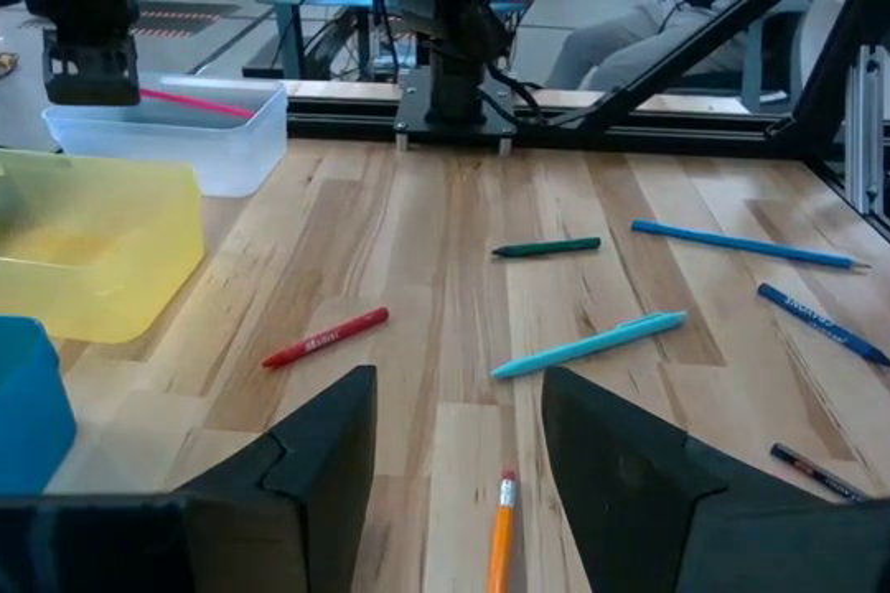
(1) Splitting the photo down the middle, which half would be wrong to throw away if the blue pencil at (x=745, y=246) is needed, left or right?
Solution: right
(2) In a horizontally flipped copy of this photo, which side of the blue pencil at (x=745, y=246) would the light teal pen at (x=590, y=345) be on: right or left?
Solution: right
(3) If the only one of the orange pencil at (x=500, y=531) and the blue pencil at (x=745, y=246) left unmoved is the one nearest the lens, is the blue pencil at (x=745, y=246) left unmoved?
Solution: no
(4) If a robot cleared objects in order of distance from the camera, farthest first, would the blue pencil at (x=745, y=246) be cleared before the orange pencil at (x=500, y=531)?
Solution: yes
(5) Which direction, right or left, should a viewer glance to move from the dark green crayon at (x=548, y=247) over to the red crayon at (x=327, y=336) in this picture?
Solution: left
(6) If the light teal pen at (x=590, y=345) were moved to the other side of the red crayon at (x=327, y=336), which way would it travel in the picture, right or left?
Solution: left
